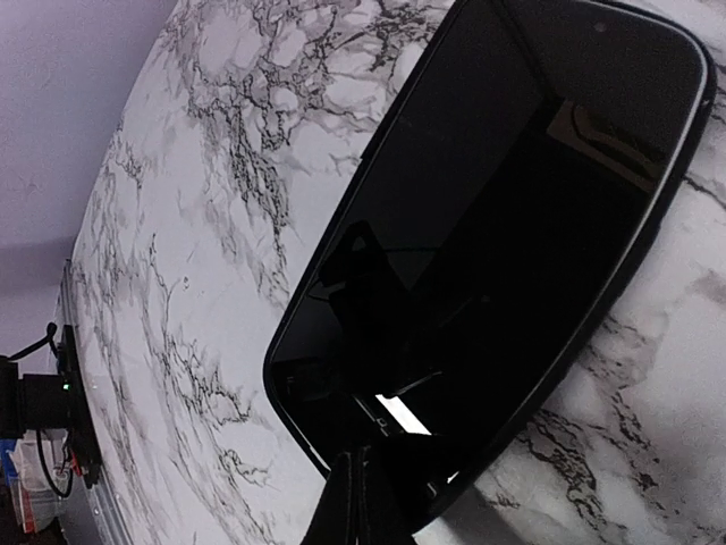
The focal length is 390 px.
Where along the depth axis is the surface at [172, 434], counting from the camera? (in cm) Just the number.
18.9

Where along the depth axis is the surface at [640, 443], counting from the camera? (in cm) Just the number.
6.5

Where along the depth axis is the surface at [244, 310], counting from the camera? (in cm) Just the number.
15.6

